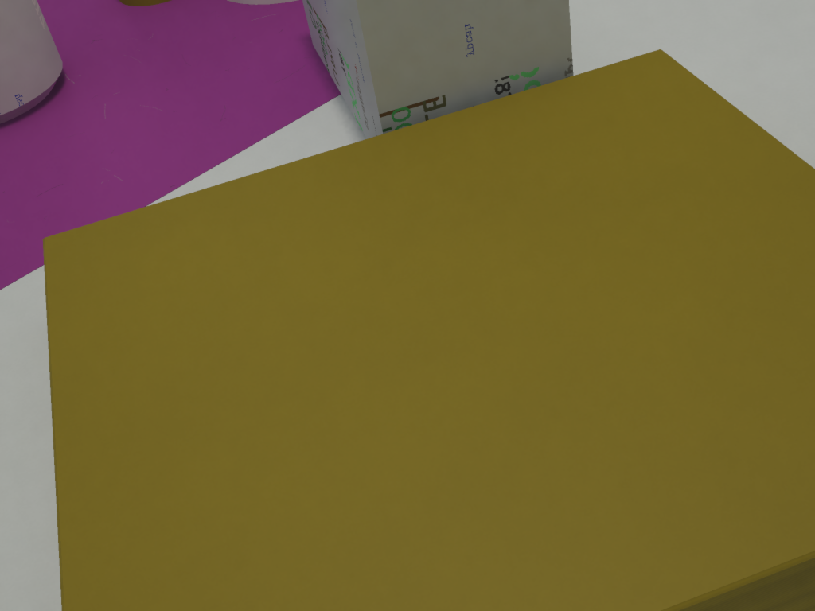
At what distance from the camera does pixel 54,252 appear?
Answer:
about 29.7 centimetres
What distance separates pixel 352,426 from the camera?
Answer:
about 22.4 centimetres
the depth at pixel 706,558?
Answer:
about 18.4 centimetres
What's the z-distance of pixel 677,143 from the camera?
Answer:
about 28.9 centimetres
